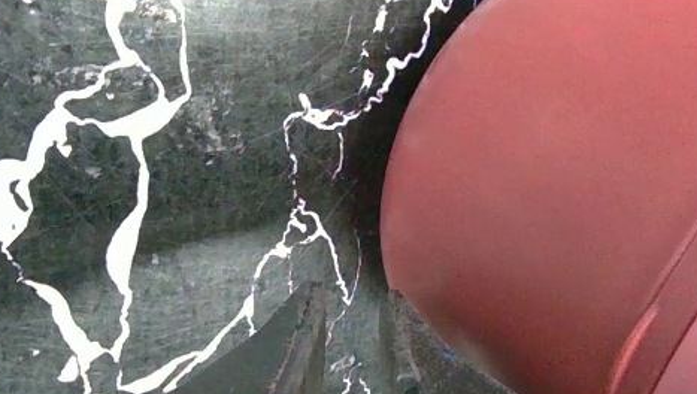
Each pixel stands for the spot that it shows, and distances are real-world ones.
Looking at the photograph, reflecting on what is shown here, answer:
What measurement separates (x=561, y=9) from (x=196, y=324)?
120 mm

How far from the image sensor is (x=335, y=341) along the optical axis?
20.1cm

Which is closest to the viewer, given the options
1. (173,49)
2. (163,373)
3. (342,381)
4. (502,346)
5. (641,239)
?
(641,239)

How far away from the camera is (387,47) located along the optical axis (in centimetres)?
16.4

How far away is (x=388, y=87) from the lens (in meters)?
0.170

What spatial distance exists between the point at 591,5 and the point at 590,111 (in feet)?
0.084

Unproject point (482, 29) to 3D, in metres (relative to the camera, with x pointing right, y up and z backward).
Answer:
(0.029, 0.036, -0.140)

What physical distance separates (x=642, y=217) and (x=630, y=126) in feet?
0.054

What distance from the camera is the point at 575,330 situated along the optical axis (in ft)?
0.322

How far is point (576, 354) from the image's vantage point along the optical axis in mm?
98

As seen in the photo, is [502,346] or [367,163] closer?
[502,346]

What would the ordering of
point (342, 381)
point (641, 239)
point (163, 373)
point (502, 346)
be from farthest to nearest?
1. point (342, 381)
2. point (163, 373)
3. point (502, 346)
4. point (641, 239)

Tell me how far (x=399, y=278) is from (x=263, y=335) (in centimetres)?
4.6

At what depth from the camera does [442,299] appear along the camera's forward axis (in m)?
0.130

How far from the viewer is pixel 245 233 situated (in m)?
0.169

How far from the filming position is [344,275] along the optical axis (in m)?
0.191

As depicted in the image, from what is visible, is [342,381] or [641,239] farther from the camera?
[342,381]

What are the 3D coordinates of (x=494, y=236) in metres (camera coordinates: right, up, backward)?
(0.027, -0.007, -0.117)

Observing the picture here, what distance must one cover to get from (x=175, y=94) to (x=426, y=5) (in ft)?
0.217

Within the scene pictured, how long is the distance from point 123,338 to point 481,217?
100 mm

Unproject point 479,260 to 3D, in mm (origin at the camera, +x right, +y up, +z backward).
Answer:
(25, -12, -119)

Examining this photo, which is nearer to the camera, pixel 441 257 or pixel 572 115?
pixel 572 115

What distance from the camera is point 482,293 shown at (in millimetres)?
118
